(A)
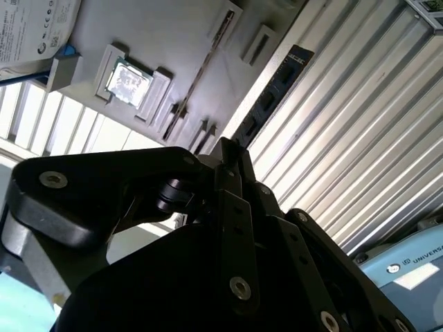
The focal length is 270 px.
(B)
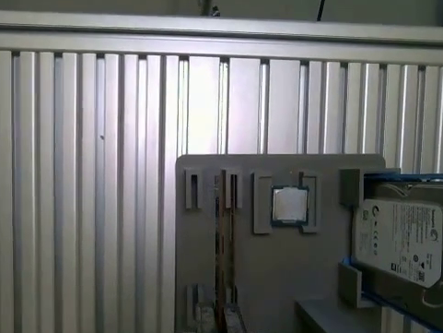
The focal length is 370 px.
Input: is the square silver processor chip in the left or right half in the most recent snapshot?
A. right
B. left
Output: A
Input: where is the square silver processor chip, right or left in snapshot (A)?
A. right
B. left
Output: B
